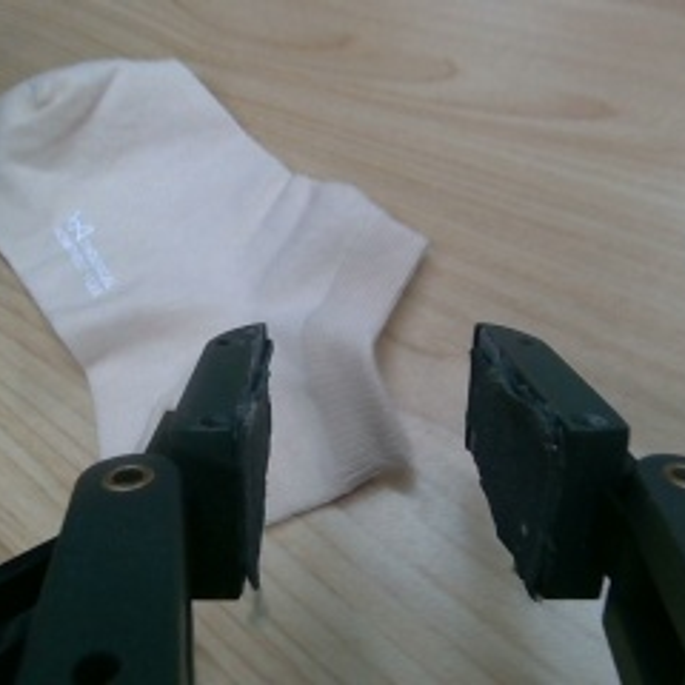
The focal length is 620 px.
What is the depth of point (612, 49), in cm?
19.0
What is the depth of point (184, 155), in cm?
19.9
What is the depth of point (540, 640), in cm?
11.4
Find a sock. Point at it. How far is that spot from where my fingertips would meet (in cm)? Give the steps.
Where the fingertips would meet: pixel (370, 389), depth ≈ 11.2 cm
Sock: pixel (169, 241), depth ≈ 18.1 cm
Forward = object depth - fingertip depth = 18.1 - 11.2 = 6.9 cm
Right of the fingertips ≈ -5.3 cm
Down from the fingertips ≈ -3.8 cm
Distance = sqrt(forward^2 + right^2 + down^2) = sqrt(6.9^2 + (-5.3)^2 + (-3.8)^2) = 9.5 cm
